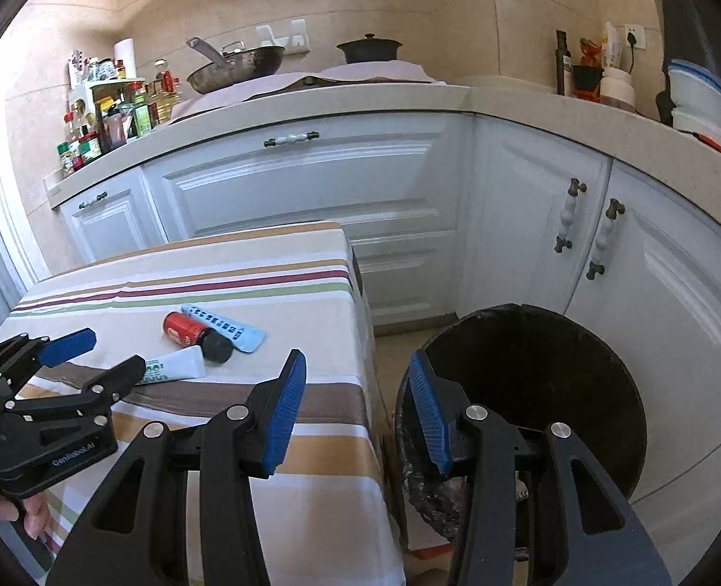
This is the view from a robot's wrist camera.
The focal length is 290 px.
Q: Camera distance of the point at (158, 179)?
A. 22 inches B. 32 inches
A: A.
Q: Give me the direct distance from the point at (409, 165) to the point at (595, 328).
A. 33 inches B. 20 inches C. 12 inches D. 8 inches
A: B.
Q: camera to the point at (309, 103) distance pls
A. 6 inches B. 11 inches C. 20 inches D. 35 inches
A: C.
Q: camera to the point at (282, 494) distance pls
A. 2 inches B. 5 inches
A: B.
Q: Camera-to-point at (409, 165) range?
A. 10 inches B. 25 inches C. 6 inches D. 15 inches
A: B.
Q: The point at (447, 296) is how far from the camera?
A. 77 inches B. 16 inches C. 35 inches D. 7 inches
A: C.
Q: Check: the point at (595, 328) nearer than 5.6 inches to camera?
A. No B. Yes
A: A.
